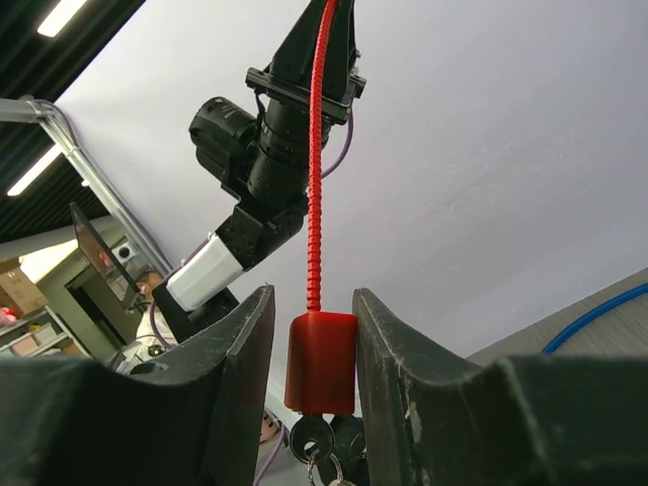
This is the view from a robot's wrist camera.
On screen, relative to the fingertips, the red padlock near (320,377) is lower.
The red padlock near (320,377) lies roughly 1.3 inches from the fingertips.
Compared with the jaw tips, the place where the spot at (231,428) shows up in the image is lower.
